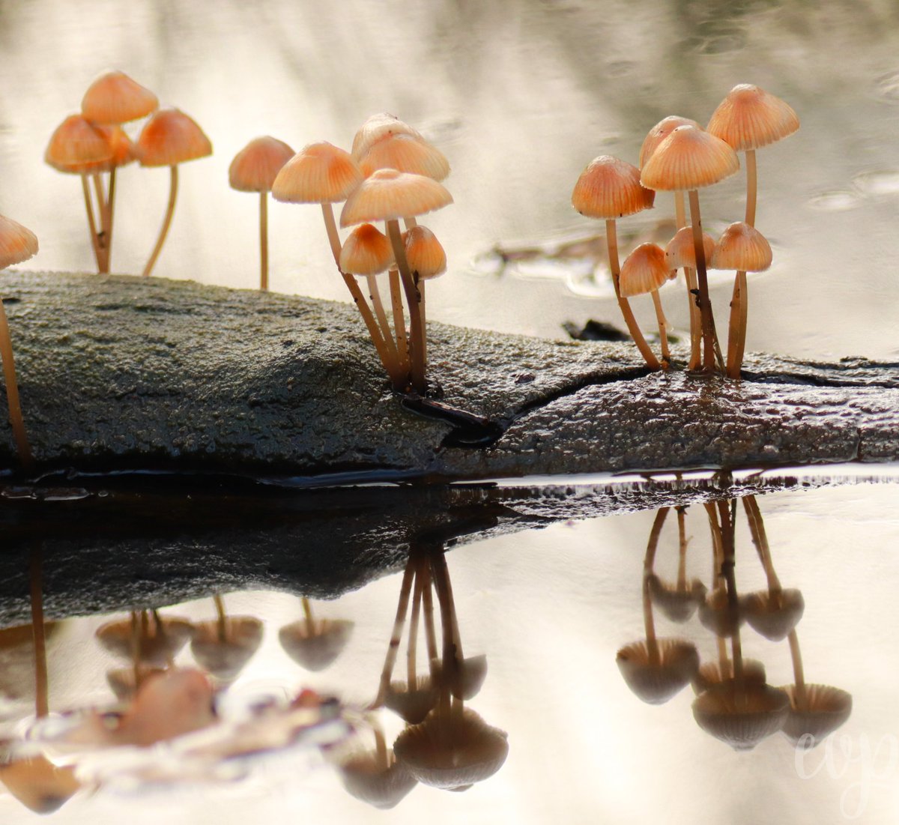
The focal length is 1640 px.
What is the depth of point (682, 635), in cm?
26.1
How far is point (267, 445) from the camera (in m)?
0.324
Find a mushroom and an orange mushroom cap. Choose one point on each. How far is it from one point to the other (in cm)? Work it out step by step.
Mushroom: pixel (748, 135), depth: about 29.7 cm
Orange mushroom cap: pixel (392, 197), depth: about 28.1 cm
Difference across the image: about 6.5 cm
Depth difference = 29.7 - 28.1 = 1.6 cm
Straight-line distance = sqrt(difference across the image^2 + depth difference^2) = sqrt(6.5^2 + 1.6^2) = 6.7 cm
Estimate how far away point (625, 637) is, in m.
0.260
